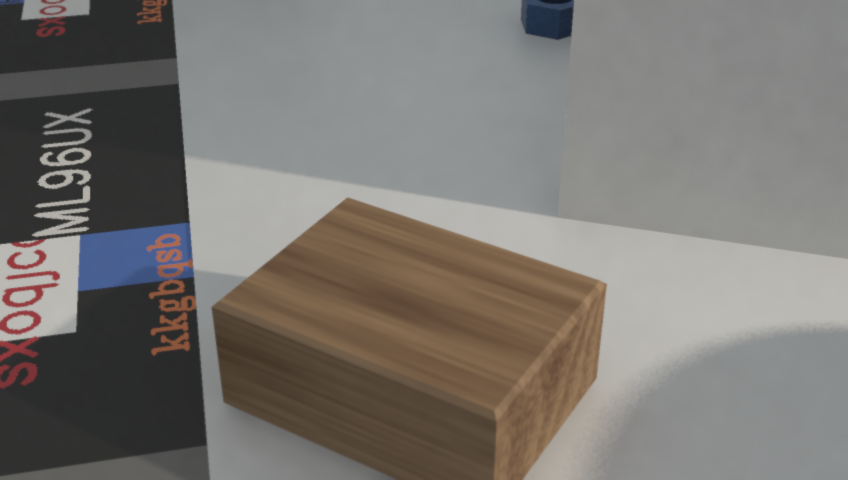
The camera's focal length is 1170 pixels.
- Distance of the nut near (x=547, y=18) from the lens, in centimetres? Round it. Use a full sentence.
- Seen from the camera, the nut near (x=547, y=18) lies at a depth of 37 cm.
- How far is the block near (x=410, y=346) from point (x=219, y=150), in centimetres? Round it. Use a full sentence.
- The 3D distance between the block near (x=410, y=346) and point (x=219, y=150) comes to 13 cm.
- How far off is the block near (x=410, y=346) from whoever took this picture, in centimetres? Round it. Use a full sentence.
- The block near (x=410, y=346) sits 20 cm from the camera.
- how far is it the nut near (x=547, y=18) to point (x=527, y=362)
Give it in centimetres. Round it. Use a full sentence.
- distance from the nut near (x=547, y=18) to point (x=527, y=362) is roughly 19 cm
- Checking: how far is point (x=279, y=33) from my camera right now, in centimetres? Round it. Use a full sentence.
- The distance from the camera to point (x=279, y=33) is 38 cm.
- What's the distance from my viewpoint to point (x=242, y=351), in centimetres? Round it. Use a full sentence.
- Point (x=242, y=351) sits 22 cm from the camera.
